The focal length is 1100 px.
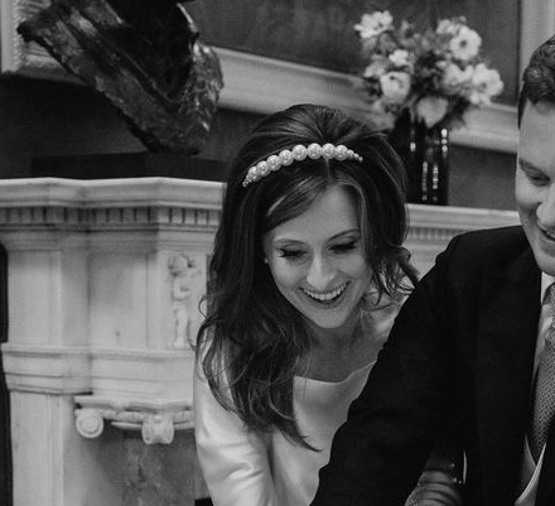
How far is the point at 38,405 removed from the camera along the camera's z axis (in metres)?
2.56

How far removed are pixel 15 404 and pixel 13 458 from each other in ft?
0.43

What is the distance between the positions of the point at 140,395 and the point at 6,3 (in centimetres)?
94

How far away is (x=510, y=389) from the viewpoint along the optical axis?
1.45 m

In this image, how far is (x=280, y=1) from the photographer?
337cm

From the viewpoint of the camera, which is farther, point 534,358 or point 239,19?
point 239,19

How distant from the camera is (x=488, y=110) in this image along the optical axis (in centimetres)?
415

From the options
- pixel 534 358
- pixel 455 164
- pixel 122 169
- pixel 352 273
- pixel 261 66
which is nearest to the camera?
pixel 534 358

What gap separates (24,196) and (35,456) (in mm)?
619

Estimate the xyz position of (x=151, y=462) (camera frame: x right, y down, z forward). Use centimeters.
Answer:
(-29, 48, 254)

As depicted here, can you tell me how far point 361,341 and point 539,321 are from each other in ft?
1.57

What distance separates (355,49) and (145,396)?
1640mm

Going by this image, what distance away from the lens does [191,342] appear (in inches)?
93.9

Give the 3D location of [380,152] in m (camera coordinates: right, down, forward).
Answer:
(0.17, -0.17, 1.83)

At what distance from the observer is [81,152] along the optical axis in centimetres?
277

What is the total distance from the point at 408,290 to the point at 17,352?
1.05 meters

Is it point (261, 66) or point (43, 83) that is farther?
point (261, 66)

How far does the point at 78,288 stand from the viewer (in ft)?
8.37

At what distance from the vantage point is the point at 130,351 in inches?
97.6

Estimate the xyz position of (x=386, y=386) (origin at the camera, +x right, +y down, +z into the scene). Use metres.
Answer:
(0.15, 0.19, 1.56)

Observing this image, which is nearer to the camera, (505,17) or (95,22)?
(95,22)

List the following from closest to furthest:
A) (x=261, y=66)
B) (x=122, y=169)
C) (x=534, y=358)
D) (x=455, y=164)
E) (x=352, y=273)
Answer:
1. (x=534, y=358)
2. (x=352, y=273)
3. (x=122, y=169)
4. (x=261, y=66)
5. (x=455, y=164)

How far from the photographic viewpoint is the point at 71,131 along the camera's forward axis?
2.75 meters
